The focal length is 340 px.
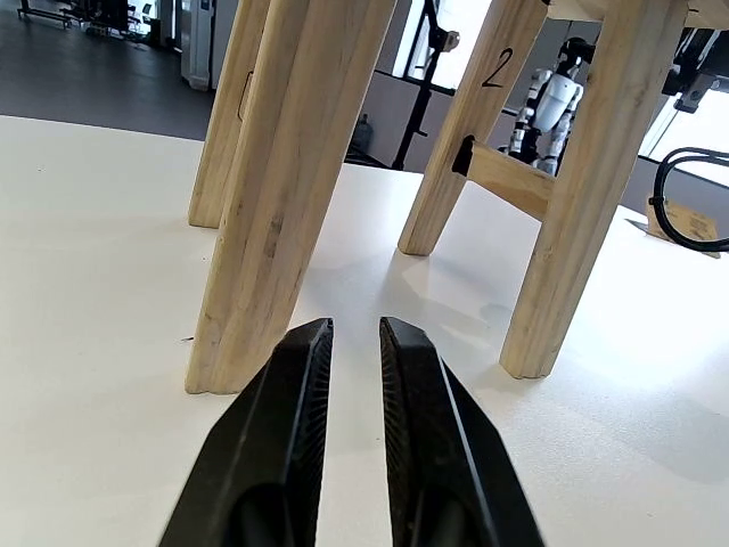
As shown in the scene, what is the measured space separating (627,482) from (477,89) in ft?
0.949

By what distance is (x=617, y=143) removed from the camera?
0.183 meters

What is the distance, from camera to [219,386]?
16.0 cm

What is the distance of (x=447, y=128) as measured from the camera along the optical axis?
301mm

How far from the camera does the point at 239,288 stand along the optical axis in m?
0.144

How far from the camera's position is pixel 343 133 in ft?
0.423

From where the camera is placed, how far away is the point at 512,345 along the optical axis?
234 mm

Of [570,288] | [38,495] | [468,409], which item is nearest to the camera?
[468,409]

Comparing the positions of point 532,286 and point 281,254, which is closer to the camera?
point 281,254

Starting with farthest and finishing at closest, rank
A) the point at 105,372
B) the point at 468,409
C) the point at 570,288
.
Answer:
the point at 570,288 > the point at 105,372 > the point at 468,409

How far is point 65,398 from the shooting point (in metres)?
0.140

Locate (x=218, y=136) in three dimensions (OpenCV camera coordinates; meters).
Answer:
(-0.105, -0.117, 0.250)

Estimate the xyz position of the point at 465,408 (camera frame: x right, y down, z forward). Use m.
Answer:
(0.019, 0.021, 0.065)

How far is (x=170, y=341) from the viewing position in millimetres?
180

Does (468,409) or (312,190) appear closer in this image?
(468,409)

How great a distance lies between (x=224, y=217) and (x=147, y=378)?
0.085 meters

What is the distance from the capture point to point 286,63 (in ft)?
0.364

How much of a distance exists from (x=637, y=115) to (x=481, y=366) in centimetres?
16.4

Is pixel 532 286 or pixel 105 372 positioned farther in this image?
pixel 532 286

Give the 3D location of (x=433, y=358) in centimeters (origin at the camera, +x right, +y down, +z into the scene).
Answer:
(1.5, 1.3, 7.4)

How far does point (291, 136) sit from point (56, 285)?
6.45 inches

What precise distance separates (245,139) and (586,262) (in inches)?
7.87

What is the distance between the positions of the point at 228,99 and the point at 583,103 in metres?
0.217
